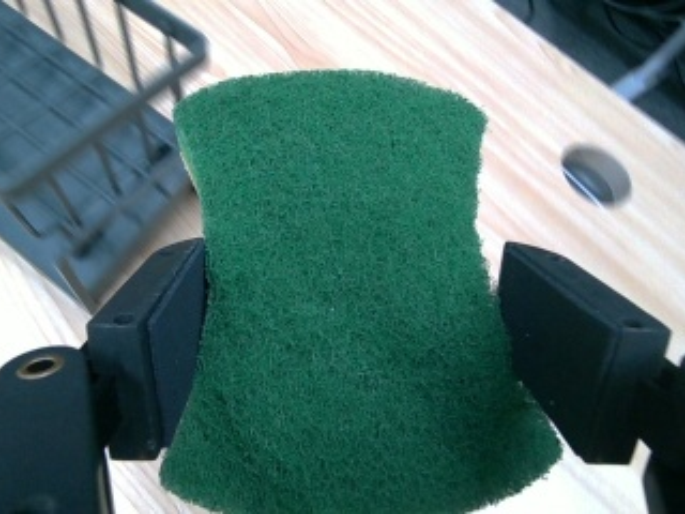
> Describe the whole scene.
A black gripper holds a green, rough-textured sponge with curved-in sides over a pale wood-grain table. A dark slatted basket or rack sits at the upper left, and there is a round hole in the tabletop on the right. Beyond the table's edge, at the upper right, is a dark area with what look like cables.
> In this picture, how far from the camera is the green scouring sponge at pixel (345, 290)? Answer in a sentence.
It's about 0.094 meters away.
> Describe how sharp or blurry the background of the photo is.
Somewhat blurry
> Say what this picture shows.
A green scouring sponge is held between the two black jaws of a gripper above a light wooden surface.
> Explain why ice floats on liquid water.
Ice floats because water expands as it freezes, making ice less dense than liquid water.
